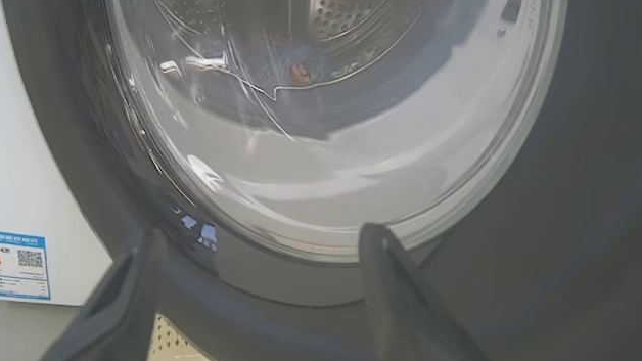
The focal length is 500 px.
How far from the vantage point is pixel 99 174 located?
383 mm

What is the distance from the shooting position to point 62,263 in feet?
1.70

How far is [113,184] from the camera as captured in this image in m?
0.38

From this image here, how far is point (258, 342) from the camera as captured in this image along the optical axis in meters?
0.33

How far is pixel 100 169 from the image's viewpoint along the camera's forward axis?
1.256 feet

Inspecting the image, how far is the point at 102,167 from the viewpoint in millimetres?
383

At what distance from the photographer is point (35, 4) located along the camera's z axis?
0.33 m

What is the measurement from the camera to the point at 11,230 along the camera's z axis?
48.1 centimetres
